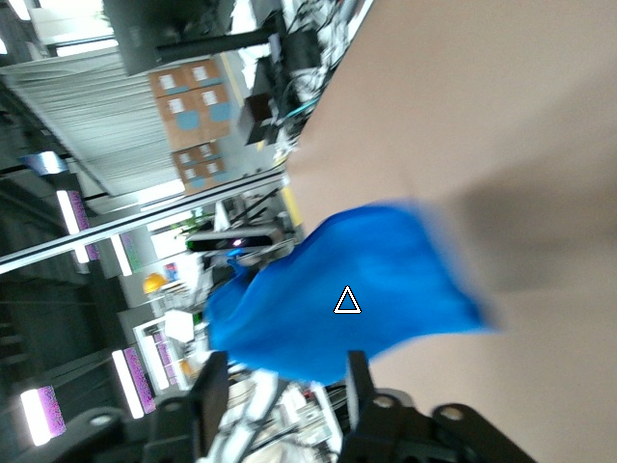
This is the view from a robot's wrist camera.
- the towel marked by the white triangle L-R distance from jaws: Right: 41 mm
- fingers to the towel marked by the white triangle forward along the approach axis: 134 mm
